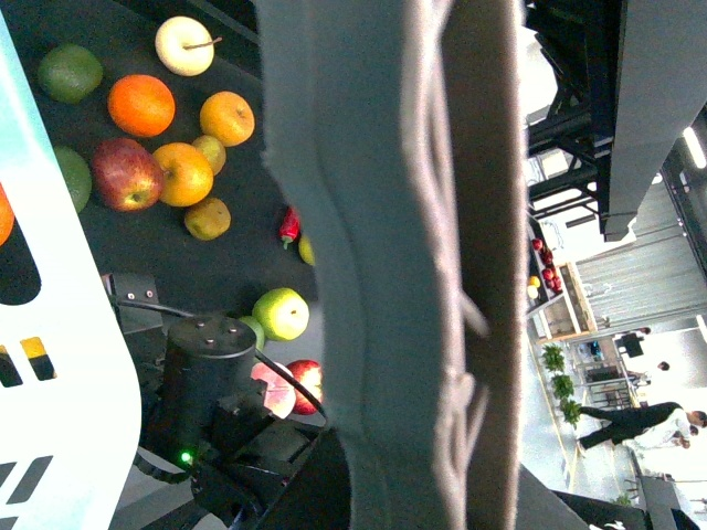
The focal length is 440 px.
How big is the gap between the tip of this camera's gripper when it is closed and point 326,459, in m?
0.032

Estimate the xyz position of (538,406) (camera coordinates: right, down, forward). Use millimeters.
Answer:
(34, 25, 79)

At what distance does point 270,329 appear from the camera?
2.019ft

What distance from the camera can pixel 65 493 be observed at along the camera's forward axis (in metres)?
0.212

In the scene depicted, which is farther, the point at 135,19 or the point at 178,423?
the point at 135,19

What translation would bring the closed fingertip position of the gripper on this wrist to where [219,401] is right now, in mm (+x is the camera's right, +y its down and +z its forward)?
(-91, 59, 169)

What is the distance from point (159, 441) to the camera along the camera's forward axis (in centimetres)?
28.1

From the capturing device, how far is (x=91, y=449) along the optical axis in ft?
0.739

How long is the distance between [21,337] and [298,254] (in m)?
0.606

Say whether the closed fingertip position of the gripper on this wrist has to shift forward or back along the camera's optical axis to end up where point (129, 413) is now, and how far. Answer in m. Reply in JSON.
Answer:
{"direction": "forward", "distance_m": 0.127}

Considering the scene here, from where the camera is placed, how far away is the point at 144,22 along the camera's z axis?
2.108ft

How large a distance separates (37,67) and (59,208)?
41.8 centimetres

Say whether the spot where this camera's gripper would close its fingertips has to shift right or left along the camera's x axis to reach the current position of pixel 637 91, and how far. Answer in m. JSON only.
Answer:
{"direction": "right", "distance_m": 0.305}

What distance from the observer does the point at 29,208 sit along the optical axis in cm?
18.7

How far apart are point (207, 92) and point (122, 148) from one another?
0.274 metres

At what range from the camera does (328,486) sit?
0.232 feet

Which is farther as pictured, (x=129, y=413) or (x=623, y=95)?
(x=623, y=95)

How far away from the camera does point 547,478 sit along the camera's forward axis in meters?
0.074

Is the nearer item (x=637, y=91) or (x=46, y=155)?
(x=46, y=155)

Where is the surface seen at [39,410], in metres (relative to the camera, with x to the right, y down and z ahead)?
(-0.155, 0.069, 0.216)

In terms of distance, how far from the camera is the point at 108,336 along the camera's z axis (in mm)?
213

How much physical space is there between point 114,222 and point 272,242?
0.274 m

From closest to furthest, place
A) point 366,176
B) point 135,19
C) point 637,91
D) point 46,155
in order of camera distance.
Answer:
point 366,176, point 46,155, point 637,91, point 135,19

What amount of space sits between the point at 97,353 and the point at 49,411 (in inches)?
1.58

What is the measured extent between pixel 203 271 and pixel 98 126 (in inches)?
8.58

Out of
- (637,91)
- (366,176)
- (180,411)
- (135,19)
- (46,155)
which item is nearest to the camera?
(366,176)

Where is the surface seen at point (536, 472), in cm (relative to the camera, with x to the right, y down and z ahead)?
(3.2, 3.6, 7.7)
